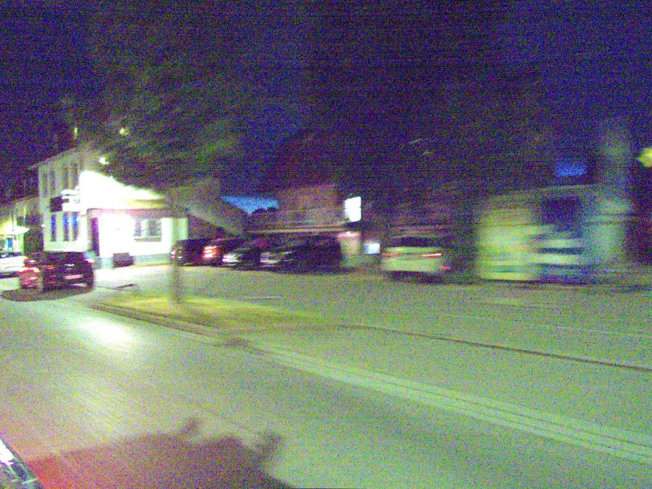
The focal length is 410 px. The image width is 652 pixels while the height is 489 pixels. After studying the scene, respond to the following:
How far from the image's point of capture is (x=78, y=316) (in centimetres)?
885

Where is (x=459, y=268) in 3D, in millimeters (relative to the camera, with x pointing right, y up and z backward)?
(3891, -689, -11894)

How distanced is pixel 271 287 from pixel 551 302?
24.6 feet

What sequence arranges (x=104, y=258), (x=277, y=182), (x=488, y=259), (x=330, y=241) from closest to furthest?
(x=488, y=259) < (x=330, y=241) < (x=104, y=258) < (x=277, y=182)

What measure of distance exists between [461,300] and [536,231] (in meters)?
3.03

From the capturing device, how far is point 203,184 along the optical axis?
8.90m

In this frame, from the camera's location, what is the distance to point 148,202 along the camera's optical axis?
1043 inches

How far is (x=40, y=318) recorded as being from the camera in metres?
8.69

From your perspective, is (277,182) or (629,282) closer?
(629,282)

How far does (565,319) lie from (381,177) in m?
9.57

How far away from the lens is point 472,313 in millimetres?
7463

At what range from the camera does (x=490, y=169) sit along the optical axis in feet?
33.4

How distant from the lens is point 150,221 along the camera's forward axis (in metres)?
26.0

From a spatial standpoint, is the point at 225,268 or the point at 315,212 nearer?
the point at 225,268

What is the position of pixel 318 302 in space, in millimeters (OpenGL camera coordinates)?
(-180, -1298, -9431)

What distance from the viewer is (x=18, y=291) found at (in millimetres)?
14867

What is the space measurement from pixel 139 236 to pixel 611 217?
24244 mm

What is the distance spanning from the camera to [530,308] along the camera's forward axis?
7.53 meters

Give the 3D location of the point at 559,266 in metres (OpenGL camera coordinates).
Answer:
(5.49, -0.51, -9.66)

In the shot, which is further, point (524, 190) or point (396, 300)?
point (524, 190)

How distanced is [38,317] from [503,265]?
36.0ft

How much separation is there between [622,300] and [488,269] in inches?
124

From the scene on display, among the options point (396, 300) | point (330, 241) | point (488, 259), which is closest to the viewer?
point (396, 300)
